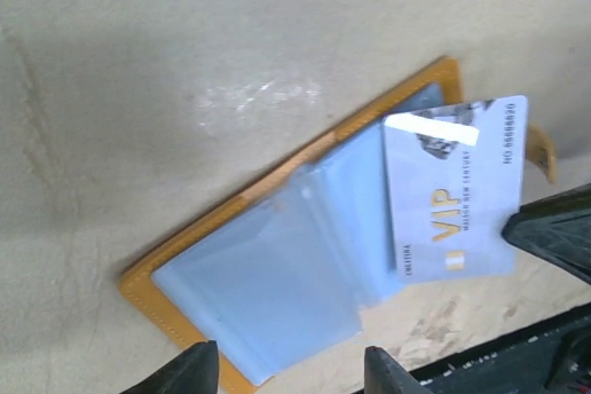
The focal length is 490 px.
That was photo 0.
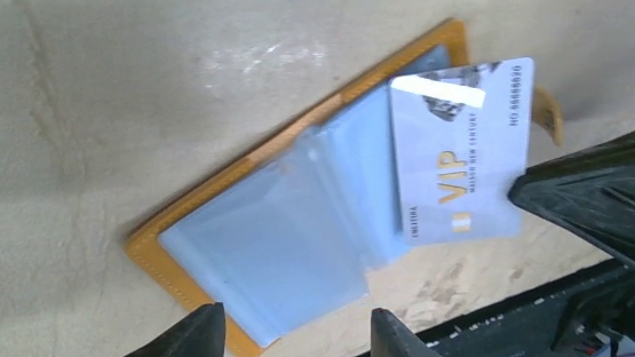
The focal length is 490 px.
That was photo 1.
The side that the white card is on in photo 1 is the right.
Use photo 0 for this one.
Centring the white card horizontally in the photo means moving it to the left.
